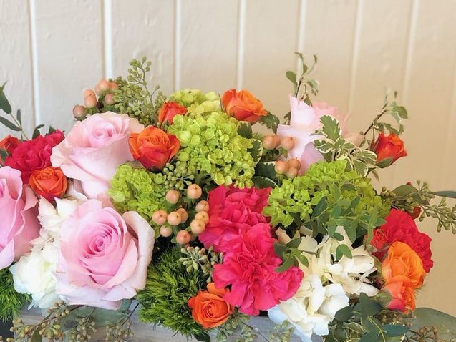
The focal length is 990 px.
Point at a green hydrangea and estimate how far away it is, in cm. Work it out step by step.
Position in the image: (319, 187)
Edge pixels: (269, 202), (372, 187)
Size in the image = √((372 - 269)² + (202 - 187)²) = 104 px
Physical size ≈ 8.0 cm
Depth = focal length × physical size / size in the image = 990 × 8.0 / 104 = 76.2 cm
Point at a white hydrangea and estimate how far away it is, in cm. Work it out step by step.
Position in the image: (325, 285)
Edge pixels: (293, 327), (358, 247)
Size in the image = √((358 - 293)² + (327 - 247)²) = 103 px
Physical size ≈ 7.9 cm
Depth = focal length × physical size / size in the image = 990 × 7.9 / 103 = 75.9 cm
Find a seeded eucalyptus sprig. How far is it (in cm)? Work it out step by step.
Position in the image: (137, 94)
Edge pixels: (133, 59), (141, 122)
Size in the image = √((141 - 133)² + (122 - 59)²) = 64 px
Physical size ≈ 5.5 cm
Depth = focal length × physical size / size in the image = 990 × 5.5 / 64 = 85.1 cm
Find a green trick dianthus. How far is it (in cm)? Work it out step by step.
Position in the image: (171, 294)
Edge pixels: (167, 249), (175, 331)
Size in the image = √((175 - 167)² + (331 - 249)²) = 82 px
Physical size ≈ 6.5 cm
Depth = focal length × physical size / size in the image = 990 × 6.5 / 82 = 78.5 cm
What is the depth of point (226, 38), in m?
1.092
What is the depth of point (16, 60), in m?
1.012
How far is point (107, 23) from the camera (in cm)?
104.1
